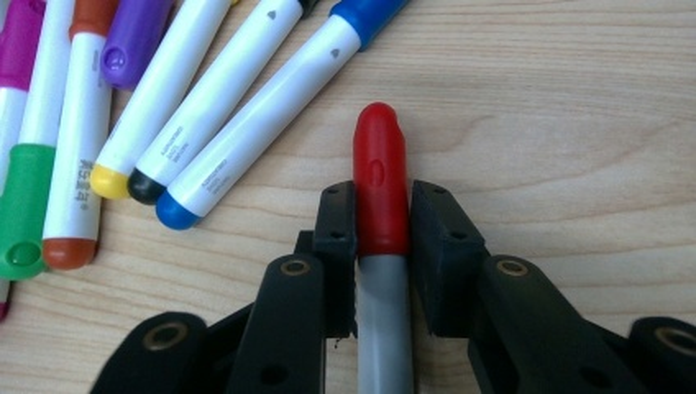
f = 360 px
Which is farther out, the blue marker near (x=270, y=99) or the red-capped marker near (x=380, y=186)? blue marker
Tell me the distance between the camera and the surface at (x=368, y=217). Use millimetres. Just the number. 91
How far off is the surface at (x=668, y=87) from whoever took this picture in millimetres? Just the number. 110
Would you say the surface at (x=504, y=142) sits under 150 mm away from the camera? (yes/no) yes
